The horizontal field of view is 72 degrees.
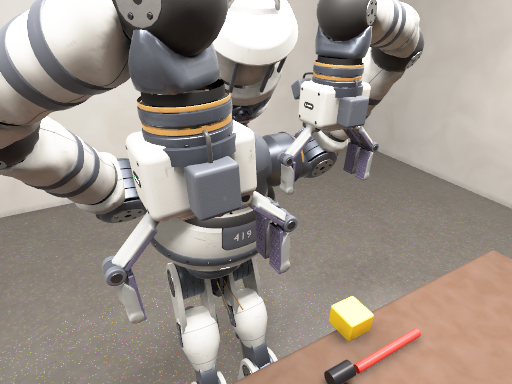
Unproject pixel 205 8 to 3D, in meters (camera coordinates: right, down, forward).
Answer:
(-0.028, -0.100, 0.192)

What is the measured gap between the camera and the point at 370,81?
662 mm

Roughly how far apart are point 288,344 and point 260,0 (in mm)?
1478

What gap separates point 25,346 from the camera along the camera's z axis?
1550mm

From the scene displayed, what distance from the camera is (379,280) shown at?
6.557 feet

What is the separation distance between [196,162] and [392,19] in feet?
1.24

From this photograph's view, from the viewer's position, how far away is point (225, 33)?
0.46m

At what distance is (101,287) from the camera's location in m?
1.88

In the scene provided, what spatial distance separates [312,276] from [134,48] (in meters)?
1.94

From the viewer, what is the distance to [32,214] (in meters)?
2.50

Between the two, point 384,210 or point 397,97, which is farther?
point 397,97

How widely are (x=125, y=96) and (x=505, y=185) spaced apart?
3.00m

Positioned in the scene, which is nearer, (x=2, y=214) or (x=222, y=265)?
(x=222, y=265)

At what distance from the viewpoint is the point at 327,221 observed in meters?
2.54

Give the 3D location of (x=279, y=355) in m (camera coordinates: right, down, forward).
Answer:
(0.103, 0.719, 1.548)

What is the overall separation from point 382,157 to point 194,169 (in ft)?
12.27

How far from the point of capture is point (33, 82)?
240 mm

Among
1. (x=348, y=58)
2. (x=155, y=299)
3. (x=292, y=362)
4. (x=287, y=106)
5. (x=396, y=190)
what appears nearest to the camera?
(x=348, y=58)

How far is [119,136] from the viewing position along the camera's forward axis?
103.75 inches

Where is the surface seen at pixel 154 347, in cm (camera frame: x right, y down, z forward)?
(-45.2, 69.2, 156.5)

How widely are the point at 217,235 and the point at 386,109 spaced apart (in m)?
3.36

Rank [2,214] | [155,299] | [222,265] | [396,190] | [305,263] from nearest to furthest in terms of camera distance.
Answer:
[222,265], [155,299], [305,263], [2,214], [396,190]

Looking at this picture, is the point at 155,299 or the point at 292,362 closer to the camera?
the point at 292,362
